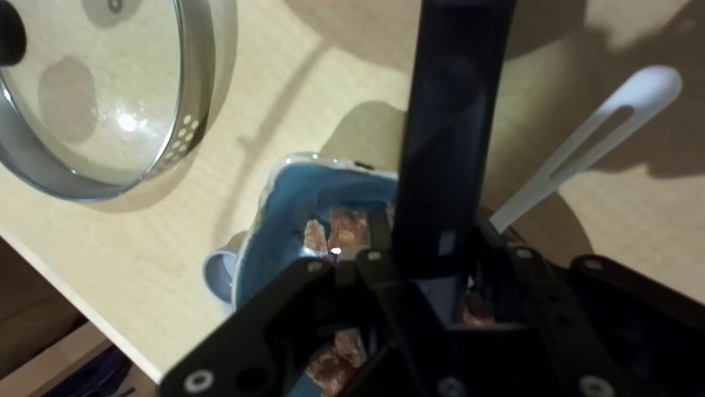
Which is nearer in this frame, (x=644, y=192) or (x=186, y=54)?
(x=644, y=192)

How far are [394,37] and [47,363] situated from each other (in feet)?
4.729

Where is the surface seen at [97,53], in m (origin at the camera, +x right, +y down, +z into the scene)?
(-0.169, -0.096, 0.266)

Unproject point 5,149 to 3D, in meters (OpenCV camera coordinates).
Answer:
(-0.255, -0.037, 0.295)

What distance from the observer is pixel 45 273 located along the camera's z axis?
0.357 meters

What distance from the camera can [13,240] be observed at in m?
0.357

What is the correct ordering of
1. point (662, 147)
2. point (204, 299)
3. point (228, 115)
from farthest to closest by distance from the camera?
1. point (204, 299)
2. point (228, 115)
3. point (662, 147)

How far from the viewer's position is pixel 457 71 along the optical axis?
12.9 centimetres

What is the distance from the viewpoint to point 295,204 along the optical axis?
0.738 ft

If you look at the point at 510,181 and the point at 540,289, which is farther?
the point at 510,181

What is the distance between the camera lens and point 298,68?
225 mm

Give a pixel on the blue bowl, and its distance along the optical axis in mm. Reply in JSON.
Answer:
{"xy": [280, 220], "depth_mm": 225}

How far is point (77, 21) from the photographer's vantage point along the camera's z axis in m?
0.264

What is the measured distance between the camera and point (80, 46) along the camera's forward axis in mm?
269

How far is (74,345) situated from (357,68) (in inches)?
56.31

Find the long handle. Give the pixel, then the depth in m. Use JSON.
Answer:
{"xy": [454, 111], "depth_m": 0.132}

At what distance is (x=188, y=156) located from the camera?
0.875 ft

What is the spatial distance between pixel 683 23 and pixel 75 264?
0.426 meters

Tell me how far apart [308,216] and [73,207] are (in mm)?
214
